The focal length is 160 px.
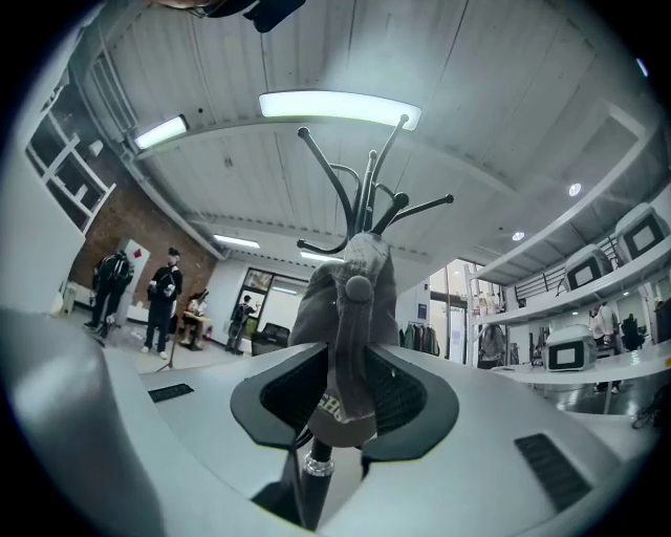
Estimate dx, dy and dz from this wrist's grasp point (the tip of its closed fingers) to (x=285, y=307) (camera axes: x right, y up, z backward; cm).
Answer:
(-150.1, -101.7, -394.9)

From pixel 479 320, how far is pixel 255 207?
131.92 inches

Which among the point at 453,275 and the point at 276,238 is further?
the point at 453,275

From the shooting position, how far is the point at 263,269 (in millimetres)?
4311

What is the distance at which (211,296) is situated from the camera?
153.38 inches

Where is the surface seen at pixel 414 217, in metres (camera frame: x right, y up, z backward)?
(1.017, 0.706, -2.045)

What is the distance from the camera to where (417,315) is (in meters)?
3.855

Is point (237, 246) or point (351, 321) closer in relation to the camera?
point (351, 321)

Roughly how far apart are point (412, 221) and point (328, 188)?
1.268m

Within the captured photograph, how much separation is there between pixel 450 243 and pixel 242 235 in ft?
13.971

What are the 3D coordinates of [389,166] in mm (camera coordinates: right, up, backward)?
(500, 1069, -1458)

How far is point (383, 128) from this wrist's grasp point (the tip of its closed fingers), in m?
1.495

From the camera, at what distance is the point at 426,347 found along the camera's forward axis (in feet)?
10.567

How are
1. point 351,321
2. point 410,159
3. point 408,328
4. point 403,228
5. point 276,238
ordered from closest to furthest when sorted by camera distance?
point 351,321
point 410,159
point 403,228
point 276,238
point 408,328

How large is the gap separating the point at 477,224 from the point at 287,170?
2.687m

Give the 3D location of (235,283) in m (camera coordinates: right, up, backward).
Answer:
(-3.108, -0.457, -4.106)

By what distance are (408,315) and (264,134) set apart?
14.798 ft

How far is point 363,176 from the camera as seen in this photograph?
1640 millimetres

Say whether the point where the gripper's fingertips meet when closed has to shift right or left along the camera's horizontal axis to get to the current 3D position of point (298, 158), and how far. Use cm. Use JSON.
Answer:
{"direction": "left", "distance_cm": 49.1}

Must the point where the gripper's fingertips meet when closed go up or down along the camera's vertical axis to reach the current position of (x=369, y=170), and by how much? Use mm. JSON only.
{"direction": "up", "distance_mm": 320}

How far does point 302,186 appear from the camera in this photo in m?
1.942

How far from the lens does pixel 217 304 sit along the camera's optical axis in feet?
12.637

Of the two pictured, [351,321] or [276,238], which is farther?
[276,238]

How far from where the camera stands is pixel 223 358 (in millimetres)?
2713

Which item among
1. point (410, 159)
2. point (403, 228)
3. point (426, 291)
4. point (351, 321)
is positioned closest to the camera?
point (351, 321)

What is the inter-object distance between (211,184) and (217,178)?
25.7 centimetres

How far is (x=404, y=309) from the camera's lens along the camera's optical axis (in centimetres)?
393.2
